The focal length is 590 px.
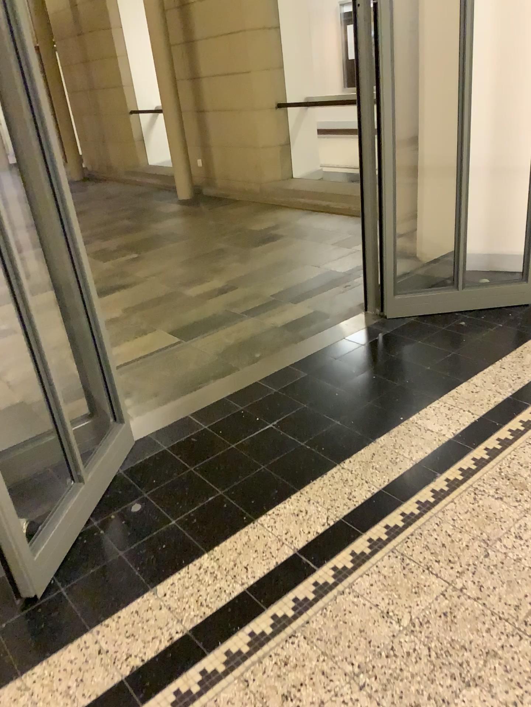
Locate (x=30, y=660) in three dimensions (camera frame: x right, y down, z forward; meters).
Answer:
(-0.62, 0.84, 1.57)

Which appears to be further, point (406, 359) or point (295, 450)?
point (406, 359)

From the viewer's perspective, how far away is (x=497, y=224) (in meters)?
3.70

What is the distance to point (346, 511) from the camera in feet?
6.51

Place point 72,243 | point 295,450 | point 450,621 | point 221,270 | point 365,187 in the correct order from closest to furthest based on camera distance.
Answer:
point 450,621 → point 72,243 → point 295,450 → point 365,187 → point 221,270

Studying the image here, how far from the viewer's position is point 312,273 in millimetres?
4211

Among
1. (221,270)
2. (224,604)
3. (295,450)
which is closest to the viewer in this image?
(224,604)

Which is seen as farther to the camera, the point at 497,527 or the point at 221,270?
the point at 221,270

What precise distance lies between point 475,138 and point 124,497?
2880 millimetres

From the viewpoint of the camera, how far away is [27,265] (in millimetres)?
1774

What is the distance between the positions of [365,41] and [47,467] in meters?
2.38

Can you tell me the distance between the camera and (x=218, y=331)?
345 cm

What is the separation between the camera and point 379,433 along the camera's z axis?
235cm

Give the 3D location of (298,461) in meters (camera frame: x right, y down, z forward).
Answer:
(0.13, 0.44, 2.27)

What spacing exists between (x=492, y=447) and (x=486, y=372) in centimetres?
56

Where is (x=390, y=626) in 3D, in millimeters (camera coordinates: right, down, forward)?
(333, 745, 1561)

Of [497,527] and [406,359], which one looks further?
[406,359]

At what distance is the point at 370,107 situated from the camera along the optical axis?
115 inches

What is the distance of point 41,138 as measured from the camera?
1.90 m

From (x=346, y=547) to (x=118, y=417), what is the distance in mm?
1095

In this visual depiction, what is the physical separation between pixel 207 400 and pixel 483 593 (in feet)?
4.84

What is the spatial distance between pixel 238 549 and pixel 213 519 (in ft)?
0.57

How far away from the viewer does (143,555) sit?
190cm
